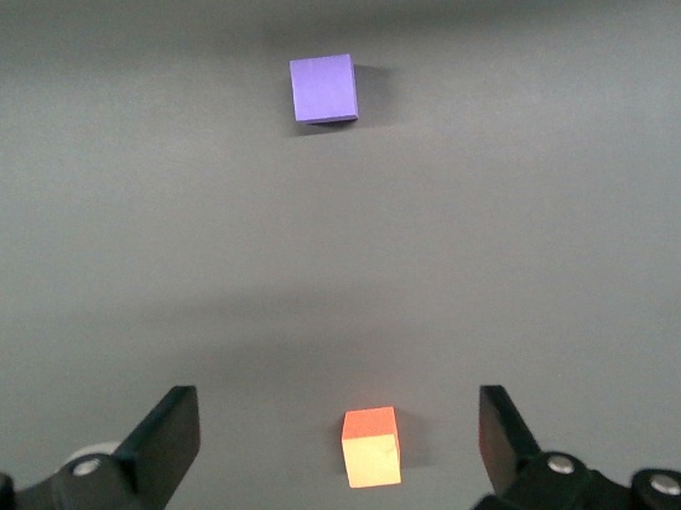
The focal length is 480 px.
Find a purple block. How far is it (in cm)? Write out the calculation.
Position in the image: (323, 82)
Opposite edges: (320, 57), (327, 122)
Size in the image = sqrt((327 - 320)^2 + (122 - 57)^2) = 65 px
Physical size: about 6.5 cm
Depth = focal length * physical size / size in the image = 480 * 6.5 / 65 = 48.0 cm
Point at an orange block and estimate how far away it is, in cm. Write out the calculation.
Position in the image: (370, 438)
Opposite edges: (344, 451), (398, 444)
Size in the image = sqrt((398 - 344)^2 + (451 - 444)^2) = 54 px
Physical size: about 6.2 cm
Depth = focal length * physical size / size in the image = 480 * 6.2 / 54 = 55.1 cm
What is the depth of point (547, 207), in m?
0.548
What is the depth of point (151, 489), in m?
0.122
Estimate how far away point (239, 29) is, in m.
0.535
